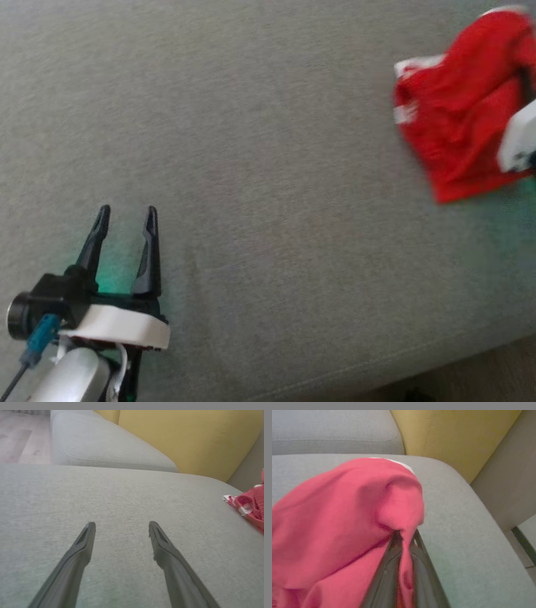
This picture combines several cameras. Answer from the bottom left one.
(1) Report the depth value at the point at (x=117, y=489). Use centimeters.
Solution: It's 23.7 cm away.
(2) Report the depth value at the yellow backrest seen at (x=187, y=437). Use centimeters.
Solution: It's 69.0 cm away.
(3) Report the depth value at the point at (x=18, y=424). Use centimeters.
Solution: It's 172.4 cm away.
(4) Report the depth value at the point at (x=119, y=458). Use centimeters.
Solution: It's 51.9 cm away.
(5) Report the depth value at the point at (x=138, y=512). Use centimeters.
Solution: It's 19.8 cm away.
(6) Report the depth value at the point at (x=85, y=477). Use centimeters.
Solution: It's 24.9 cm away.
